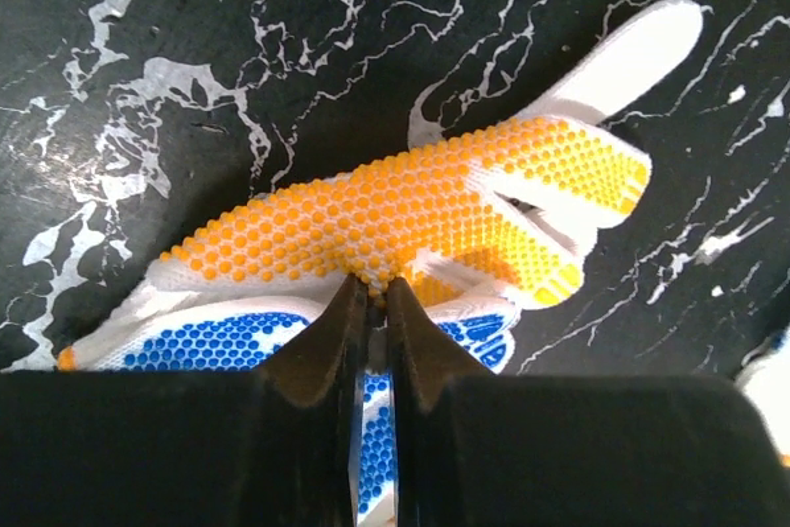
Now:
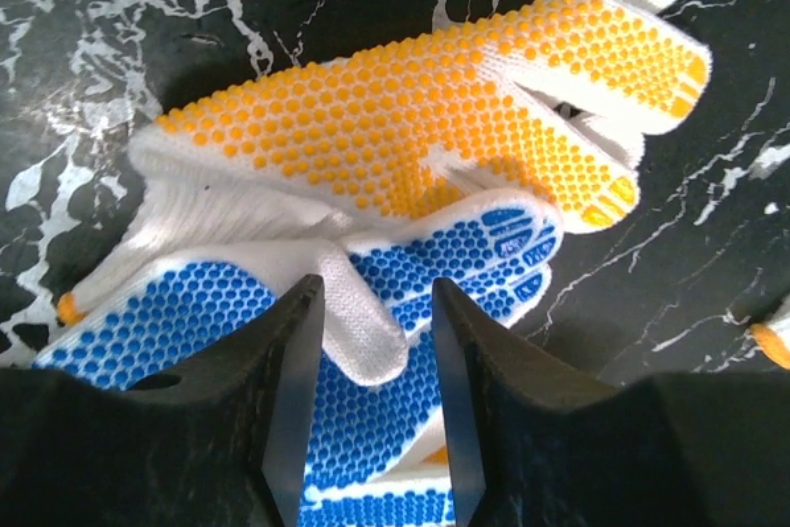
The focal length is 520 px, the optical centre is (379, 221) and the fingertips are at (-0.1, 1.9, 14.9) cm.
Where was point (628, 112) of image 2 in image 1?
[587, 213]
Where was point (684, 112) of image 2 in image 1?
[630, 209]
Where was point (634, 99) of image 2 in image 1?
[593, 202]
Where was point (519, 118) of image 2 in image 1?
[495, 222]
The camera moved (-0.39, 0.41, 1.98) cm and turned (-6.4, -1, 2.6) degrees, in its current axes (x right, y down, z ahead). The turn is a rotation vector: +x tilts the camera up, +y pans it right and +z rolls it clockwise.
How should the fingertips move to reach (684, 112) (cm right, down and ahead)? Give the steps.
Same point in image 1: (630, 209)
Lens distortion: small
With the camera's turn undone = (630, 209) rotated by (6.4, 1, -2.6) degrees = (642, 138)
Shift in x = 642 − 684 = -42 px
Pixels from centre = 642 − 379 = 263 px
Depth = (focal length × move right − pixels from centre × move ahead) / shift = (520 × (-0.39) − 263 × 1.98) / (-42) = (-202.8 − 520.74) / (-42) = -723.54 / (-42) = 17.2 cm
Right of the camera = (x − centre x) × depth / focal length = (684 − 379) × 17.2 / 520 = 10.1 cm
Down from the camera = (y − centre y) × depth / focal length = (112 − 221) × 17.2 / 520 = -3.6 cm
Offset = (right, down, depth) − fingertips = (10.1, -3.6, 17.2) − (-0.1, 1.9, 14.9) = (10.2, -5.5, 2.3) cm
Between the fingers? no
